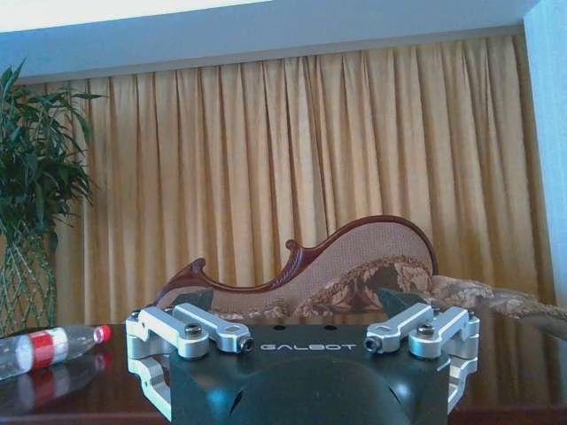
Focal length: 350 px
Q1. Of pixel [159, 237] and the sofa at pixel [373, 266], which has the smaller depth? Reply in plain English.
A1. The nearer to the camera, of pixel [159, 237] and the sofa at pixel [373, 266], is the sofa at pixel [373, 266].

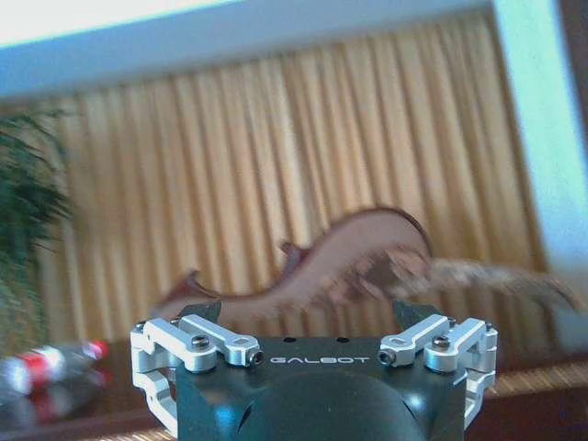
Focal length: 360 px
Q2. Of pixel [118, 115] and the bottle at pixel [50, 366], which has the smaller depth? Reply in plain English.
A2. The nearer to the camera, of pixel [118, 115] and the bottle at pixel [50, 366], is the bottle at pixel [50, 366].

